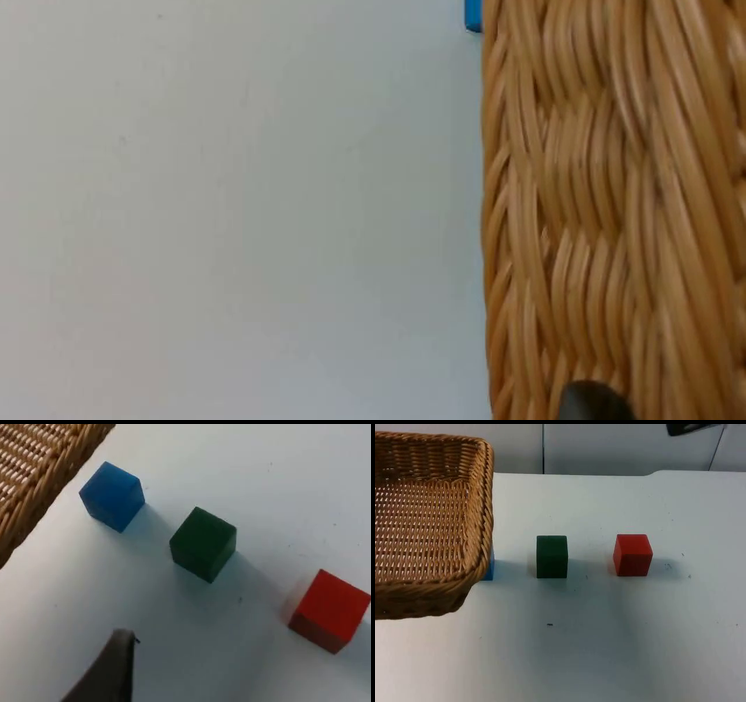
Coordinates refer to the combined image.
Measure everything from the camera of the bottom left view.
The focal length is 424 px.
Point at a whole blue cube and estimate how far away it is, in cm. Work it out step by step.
Location: (112, 495)
Endpoints: (91, 478), (136, 514)
Apparent span = sqrt((136 - 91)^2 + (514 - 478)^2) = 58 px
Real span ≈ 6.5 cm
Depth = focal length * real span / apparent span = 424 * 6.5 / 58 = 47.5 cm
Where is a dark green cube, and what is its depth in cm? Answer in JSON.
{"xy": [203, 544], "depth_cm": 40.3}
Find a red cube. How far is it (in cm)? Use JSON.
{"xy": [331, 610], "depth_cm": 36.3}
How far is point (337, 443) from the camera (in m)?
0.50
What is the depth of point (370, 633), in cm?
40.0
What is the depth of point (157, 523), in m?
0.48
